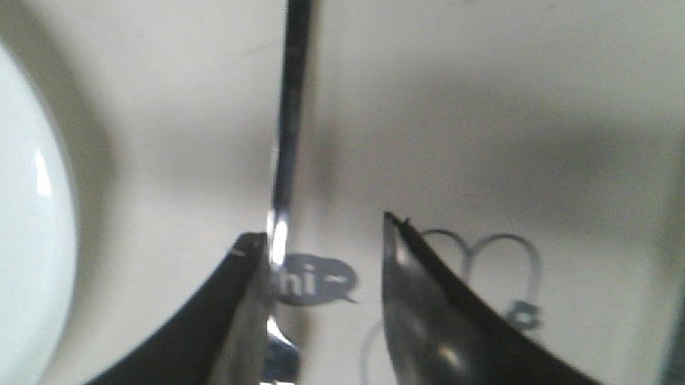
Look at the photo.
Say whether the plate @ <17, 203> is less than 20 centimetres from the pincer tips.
Yes.
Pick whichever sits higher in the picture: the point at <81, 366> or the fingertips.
In the picture, the fingertips appear higher than the point at <81, 366>.
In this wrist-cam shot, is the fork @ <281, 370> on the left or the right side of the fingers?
Easy: left.
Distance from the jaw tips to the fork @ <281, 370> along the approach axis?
Roughly 5 centimetres.
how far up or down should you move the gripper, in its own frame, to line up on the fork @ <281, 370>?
Shift 7 centimetres down.
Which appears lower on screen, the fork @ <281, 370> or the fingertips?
The fork @ <281, 370> is lower in the photo.
